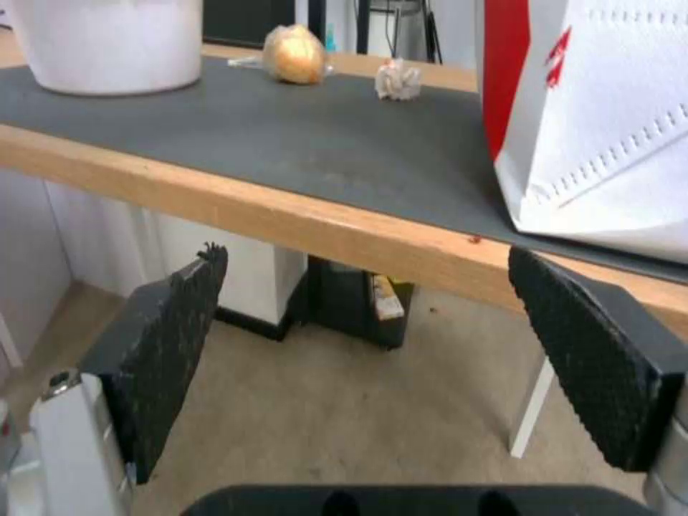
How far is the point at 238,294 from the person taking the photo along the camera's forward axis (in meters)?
1.250

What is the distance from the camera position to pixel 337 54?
0.828m

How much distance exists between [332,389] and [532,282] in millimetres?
1042

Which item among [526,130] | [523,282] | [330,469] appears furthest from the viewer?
[330,469]

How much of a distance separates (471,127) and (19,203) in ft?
4.684

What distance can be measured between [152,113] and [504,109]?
1.086 ft

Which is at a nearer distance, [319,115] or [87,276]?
[319,115]

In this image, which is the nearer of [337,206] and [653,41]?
[653,41]

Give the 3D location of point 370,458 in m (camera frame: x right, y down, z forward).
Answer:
(0.071, 0.417, 0.963)

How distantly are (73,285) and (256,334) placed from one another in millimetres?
807

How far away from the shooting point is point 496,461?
0.988 meters

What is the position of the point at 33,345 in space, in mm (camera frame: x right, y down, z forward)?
(-1078, 228, 1192)

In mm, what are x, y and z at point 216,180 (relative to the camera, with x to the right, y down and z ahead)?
(-97, -43, 262)

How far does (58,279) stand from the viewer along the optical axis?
130.9cm

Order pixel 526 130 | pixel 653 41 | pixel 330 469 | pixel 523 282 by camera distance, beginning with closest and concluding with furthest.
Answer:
pixel 523 282
pixel 653 41
pixel 526 130
pixel 330 469

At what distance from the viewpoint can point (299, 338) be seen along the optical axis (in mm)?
1238

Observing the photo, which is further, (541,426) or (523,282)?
(541,426)

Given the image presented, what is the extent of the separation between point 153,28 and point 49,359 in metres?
1.174

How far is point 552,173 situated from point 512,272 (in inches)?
4.14

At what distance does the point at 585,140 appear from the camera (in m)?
0.191

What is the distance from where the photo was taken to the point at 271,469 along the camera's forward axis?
3.035ft

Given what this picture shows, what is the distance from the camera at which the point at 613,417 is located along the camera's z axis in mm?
80

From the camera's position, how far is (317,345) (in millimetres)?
1218
